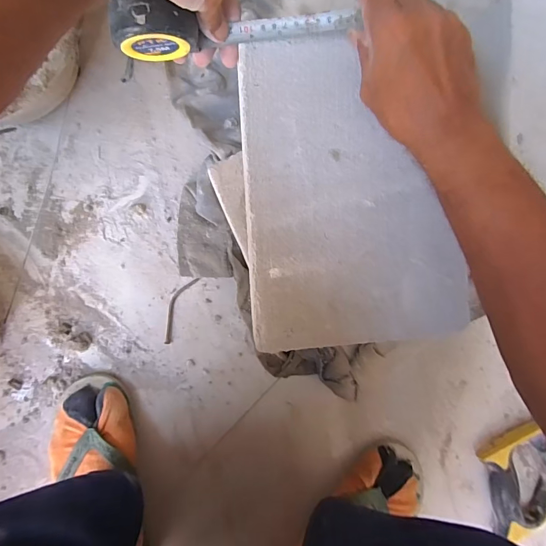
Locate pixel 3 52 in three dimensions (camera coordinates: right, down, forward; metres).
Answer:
(-0.122, -0.099, 0.159)

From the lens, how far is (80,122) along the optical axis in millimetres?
469

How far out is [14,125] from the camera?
46.1 cm

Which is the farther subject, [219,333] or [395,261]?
[219,333]

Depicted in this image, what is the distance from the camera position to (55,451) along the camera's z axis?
482 mm

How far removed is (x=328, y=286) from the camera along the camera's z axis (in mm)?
366

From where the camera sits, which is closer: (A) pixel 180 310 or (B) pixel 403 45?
(B) pixel 403 45

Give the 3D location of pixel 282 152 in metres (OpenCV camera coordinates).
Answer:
(0.008, -0.112, 0.350)

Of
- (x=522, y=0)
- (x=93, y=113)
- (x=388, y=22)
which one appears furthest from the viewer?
(x=93, y=113)

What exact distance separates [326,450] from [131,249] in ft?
1.211

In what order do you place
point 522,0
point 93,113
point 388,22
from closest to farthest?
point 388,22 → point 522,0 → point 93,113

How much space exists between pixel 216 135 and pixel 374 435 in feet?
1.436

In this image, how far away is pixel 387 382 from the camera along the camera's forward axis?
53.5cm

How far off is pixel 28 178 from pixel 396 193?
0.441 meters

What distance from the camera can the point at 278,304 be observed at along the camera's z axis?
14.31 inches

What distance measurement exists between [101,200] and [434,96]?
1.304 ft

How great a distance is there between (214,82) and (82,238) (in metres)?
0.262

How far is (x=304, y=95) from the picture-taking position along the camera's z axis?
34.7 cm

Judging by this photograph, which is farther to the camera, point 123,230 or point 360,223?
point 123,230

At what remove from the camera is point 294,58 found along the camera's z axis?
0.341m

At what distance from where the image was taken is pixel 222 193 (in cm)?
42.2

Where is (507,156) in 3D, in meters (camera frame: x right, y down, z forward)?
(0.158, -0.080, 0.270)

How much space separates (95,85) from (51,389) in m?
0.392
